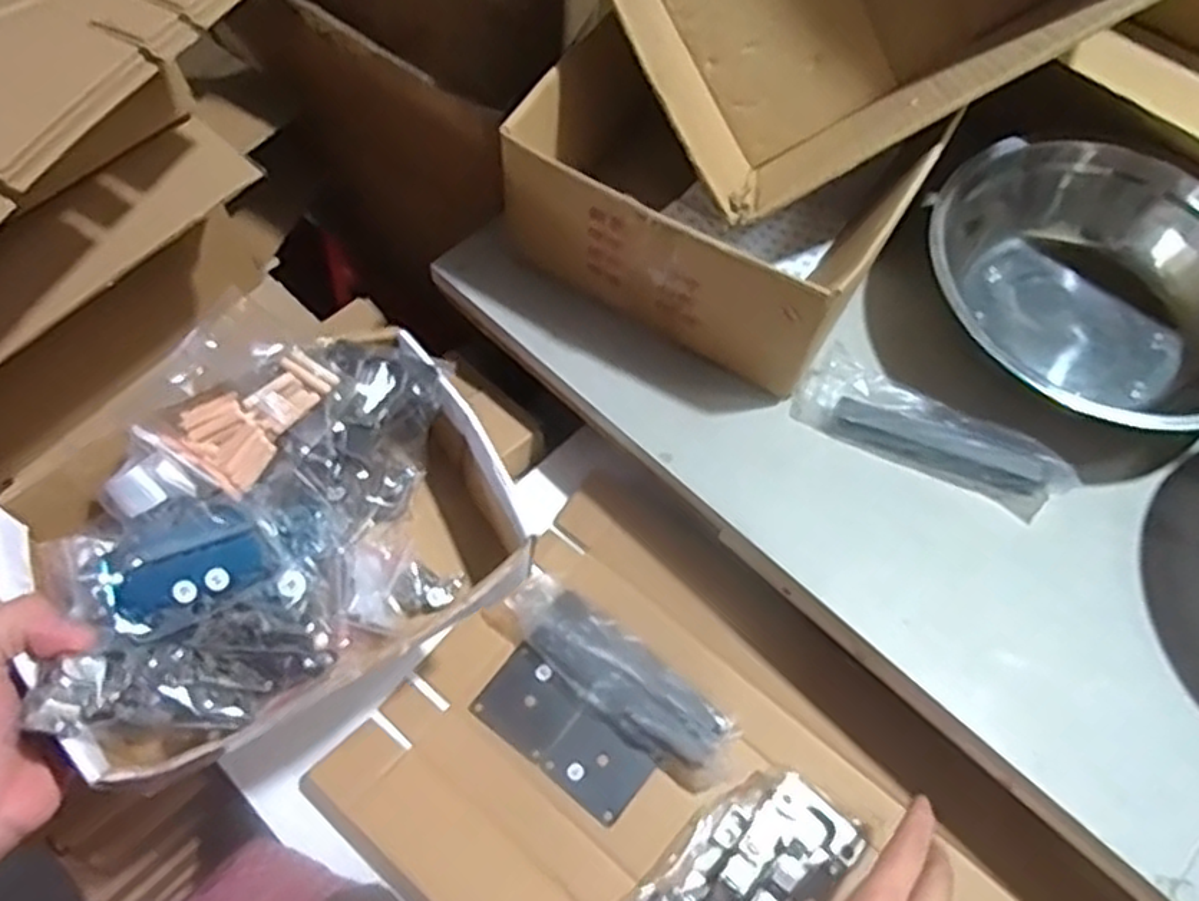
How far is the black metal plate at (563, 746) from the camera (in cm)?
58.8
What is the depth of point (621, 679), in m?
0.57
